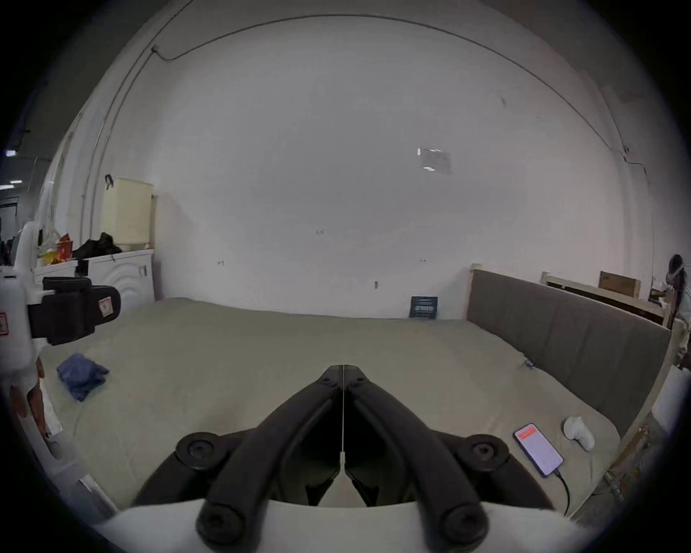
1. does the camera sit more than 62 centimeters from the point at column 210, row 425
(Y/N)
N.
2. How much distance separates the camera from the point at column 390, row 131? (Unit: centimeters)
102.4 centimeters.
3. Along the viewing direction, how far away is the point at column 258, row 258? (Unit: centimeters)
113.5 centimeters.
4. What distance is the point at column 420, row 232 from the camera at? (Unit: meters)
1.114 meters.
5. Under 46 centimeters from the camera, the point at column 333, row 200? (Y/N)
N.
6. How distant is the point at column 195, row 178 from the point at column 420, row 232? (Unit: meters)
1.526 meters.
